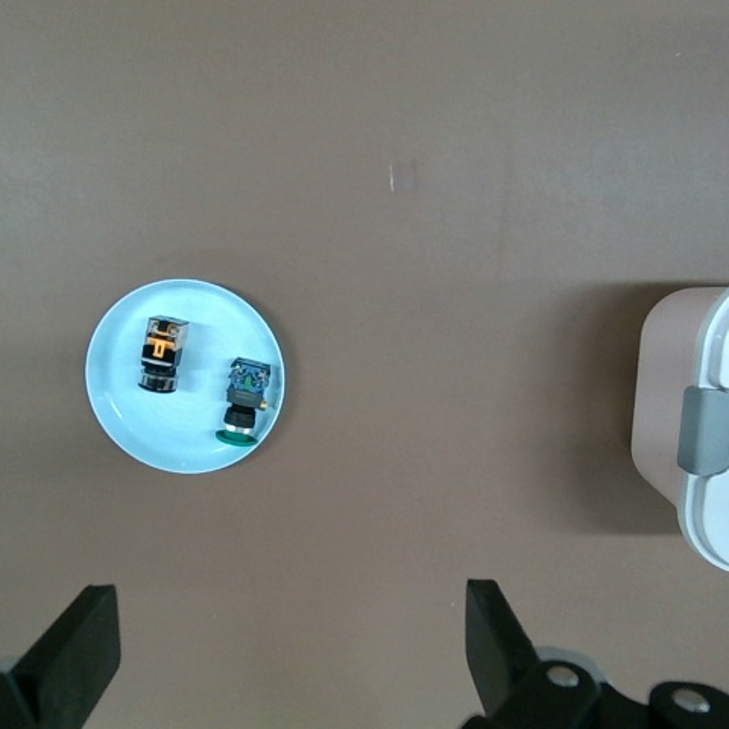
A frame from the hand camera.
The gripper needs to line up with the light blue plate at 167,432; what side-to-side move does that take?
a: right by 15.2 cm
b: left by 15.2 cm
b
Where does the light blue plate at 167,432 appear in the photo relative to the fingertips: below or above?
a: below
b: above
b
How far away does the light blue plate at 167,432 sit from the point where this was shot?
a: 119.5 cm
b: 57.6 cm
b
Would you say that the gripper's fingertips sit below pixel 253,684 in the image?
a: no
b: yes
a
